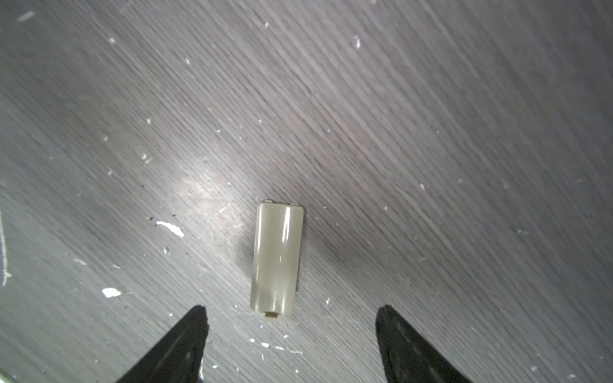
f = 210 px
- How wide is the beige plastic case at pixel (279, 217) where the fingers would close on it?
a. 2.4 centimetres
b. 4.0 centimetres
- a. 2.4 centimetres
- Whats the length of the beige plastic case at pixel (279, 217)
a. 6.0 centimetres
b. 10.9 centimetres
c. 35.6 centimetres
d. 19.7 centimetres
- a. 6.0 centimetres
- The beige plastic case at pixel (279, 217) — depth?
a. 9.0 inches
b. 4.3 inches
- b. 4.3 inches
